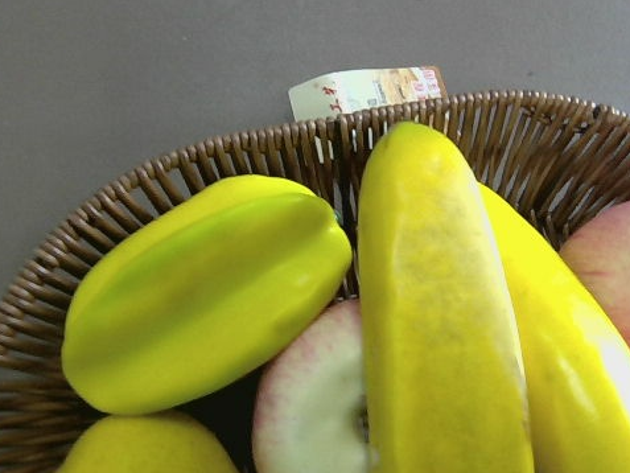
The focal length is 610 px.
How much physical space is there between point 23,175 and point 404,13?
0.620 feet

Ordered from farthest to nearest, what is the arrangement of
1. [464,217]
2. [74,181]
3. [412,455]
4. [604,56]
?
[604,56]
[74,181]
[464,217]
[412,455]

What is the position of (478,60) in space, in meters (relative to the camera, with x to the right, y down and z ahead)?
(0.079, -0.085, 0.292)

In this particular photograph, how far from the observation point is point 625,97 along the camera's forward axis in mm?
292

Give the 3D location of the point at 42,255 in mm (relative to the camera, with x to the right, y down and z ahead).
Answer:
(-94, 7, 216)

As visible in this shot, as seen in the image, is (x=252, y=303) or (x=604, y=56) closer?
(x=252, y=303)

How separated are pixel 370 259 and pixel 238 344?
51mm

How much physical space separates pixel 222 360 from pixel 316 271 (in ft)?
0.133

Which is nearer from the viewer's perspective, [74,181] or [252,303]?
[252,303]

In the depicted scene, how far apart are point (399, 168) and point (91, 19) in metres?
0.185

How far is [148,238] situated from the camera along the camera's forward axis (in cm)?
19.7

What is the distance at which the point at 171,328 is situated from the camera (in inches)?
7.44

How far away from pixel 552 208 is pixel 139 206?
175mm

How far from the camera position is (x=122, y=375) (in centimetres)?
19.0

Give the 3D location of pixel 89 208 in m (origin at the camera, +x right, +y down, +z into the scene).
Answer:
(-0.080, -0.010, 0.220)

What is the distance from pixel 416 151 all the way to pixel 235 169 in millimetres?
81

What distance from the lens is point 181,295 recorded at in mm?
189

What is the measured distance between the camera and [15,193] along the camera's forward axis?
26.6cm

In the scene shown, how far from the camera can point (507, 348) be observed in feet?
0.506

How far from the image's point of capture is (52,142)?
0.272m

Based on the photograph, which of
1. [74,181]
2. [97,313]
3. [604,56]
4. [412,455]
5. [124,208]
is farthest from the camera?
[604,56]

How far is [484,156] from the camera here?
0.255 m

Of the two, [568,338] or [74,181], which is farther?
[74,181]
